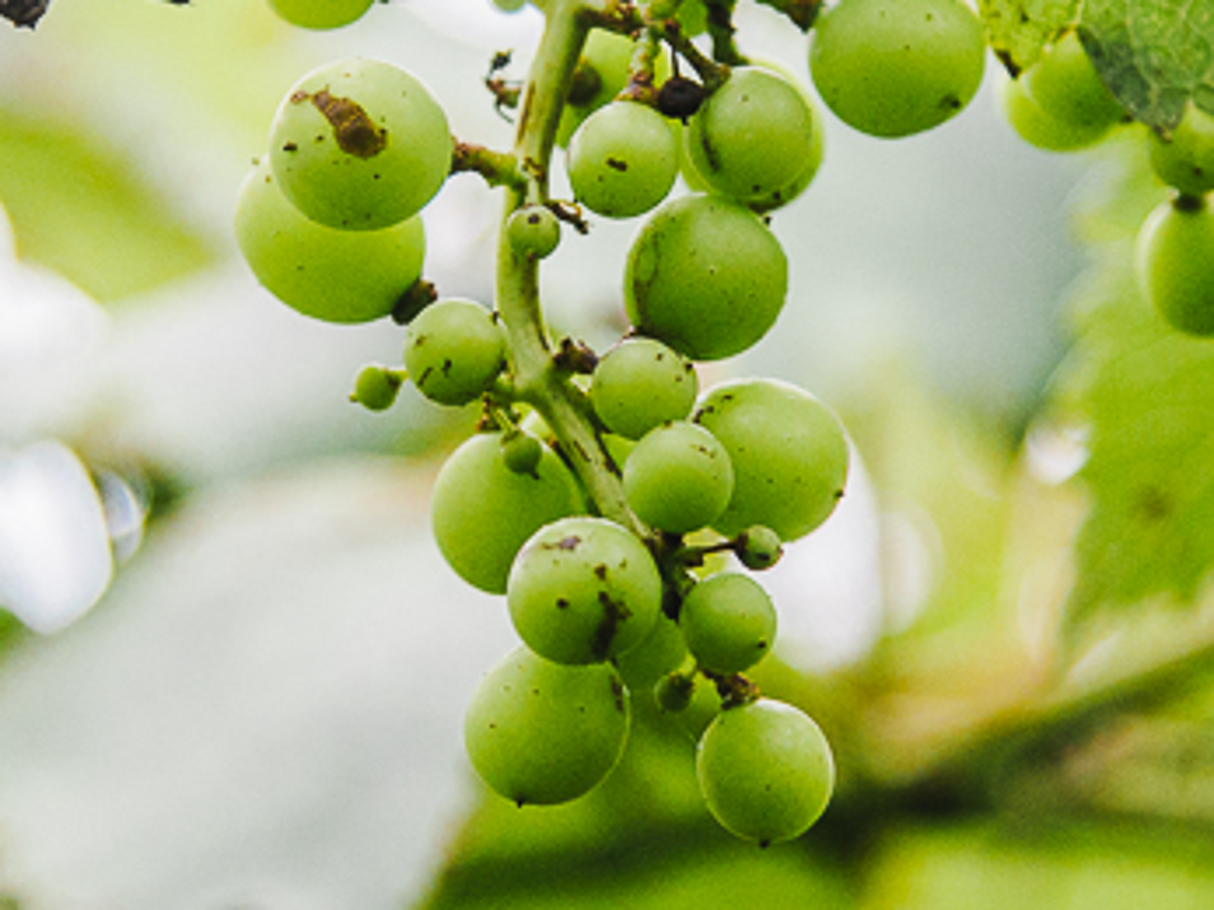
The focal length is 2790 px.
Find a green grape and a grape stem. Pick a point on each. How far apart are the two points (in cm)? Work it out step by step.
Green grape: pixel (362, 145), depth ≈ 19.1 cm
Grape stem: pixel (540, 138), depth ≈ 19.6 cm
Difference across the image ≈ 1.2 cm
Depth difference = 19.6 - 19.1 = 0.5 cm
Distance = √(difference across the image² + depth difference²) = √(1.2² + 0.5²) = 1.3 cm
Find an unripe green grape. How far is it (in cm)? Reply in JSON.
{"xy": [323, 257], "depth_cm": 20.0}
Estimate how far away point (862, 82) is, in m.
0.200
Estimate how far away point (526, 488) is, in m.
0.197
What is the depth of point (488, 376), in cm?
19.4
